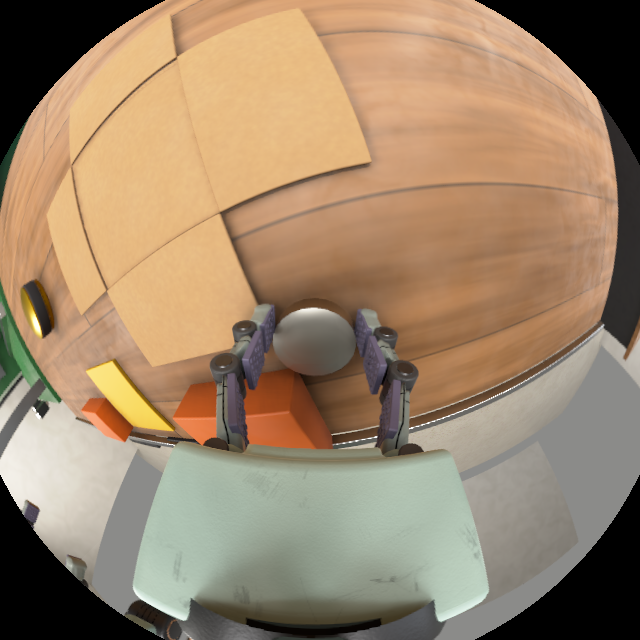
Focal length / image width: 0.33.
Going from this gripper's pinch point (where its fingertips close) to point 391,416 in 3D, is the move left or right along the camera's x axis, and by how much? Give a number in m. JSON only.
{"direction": "right", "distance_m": 0.030}

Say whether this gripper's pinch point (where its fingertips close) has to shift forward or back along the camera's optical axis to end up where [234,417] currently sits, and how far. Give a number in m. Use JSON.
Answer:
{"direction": "back", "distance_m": 0.072}

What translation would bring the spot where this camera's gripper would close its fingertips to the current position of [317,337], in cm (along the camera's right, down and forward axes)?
(0.1, 0.4, 0.6)

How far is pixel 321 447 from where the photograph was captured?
185 mm

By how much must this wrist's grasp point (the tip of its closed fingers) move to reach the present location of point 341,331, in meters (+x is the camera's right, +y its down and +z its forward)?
(0.018, 0.000, 0.004)

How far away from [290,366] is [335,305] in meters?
0.058

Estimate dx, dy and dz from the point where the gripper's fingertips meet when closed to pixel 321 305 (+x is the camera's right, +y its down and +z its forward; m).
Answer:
(0.004, -0.018, 0.002)

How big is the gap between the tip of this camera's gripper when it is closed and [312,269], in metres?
0.042

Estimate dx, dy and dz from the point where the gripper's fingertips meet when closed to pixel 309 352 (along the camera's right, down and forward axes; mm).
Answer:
(-4, 15, 13)

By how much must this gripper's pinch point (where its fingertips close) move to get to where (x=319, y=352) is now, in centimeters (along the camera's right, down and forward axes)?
(0.3, 1.5, 1.3)

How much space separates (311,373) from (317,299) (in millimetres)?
59

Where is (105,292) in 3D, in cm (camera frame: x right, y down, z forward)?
(-23.0, -3.0, 14.6)

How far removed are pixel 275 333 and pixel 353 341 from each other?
0.055 meters

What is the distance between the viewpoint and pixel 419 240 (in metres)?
0.128

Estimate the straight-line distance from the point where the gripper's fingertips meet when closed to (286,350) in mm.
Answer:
28

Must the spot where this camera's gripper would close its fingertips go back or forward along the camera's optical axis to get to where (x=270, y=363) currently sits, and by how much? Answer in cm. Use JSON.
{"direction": "forward", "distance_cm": 4.3}

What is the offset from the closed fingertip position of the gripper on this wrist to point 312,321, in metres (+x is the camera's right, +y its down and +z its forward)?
(-0.002, -0.007, 0.000)

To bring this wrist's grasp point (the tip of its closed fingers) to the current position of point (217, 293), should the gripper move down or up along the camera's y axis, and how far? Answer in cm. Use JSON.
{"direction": "up", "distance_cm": 2.7}

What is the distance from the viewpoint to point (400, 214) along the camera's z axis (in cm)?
12.1

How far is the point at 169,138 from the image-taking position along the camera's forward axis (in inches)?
3.33
